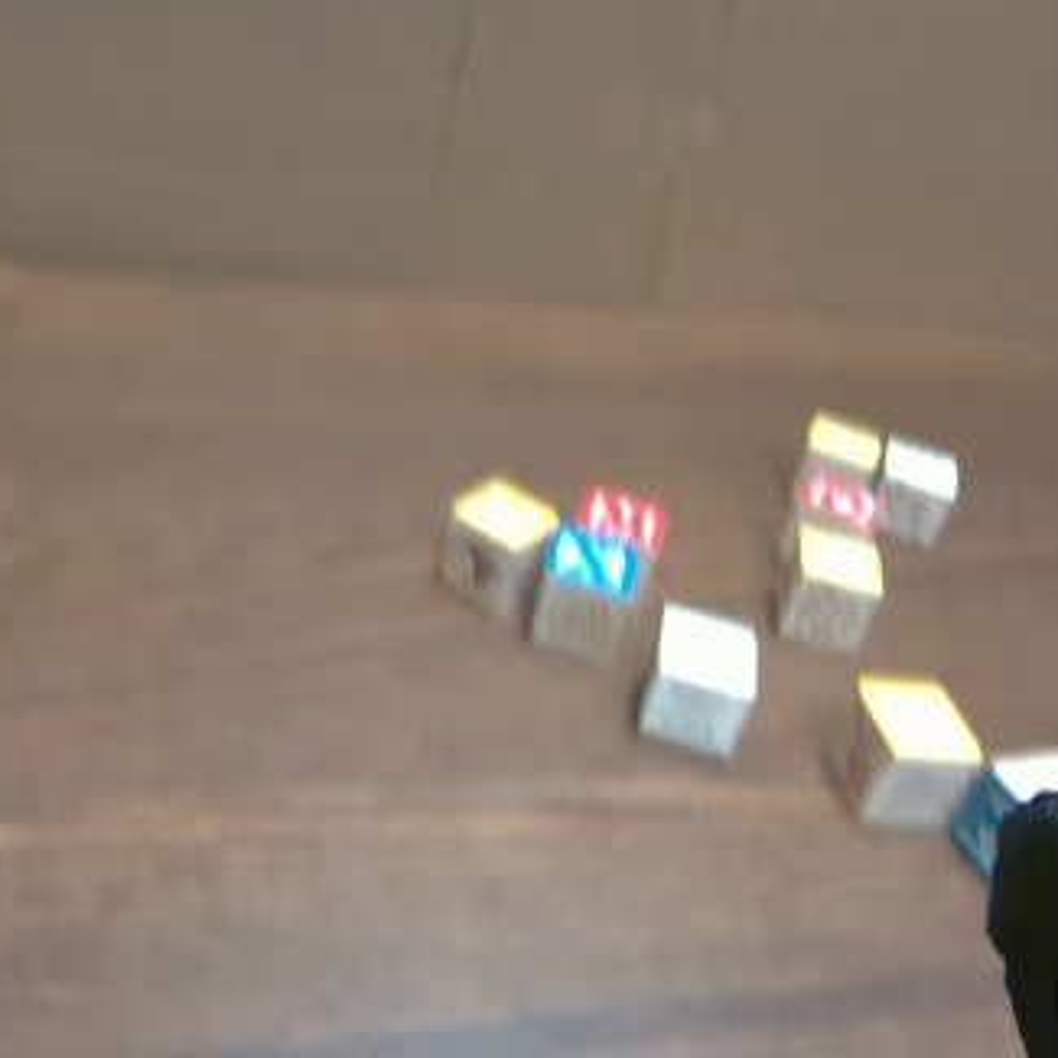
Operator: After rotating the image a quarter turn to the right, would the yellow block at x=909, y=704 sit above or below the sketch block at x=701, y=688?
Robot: Below
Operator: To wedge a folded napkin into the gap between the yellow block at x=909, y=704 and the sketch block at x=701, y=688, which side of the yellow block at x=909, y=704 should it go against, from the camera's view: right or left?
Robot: Left
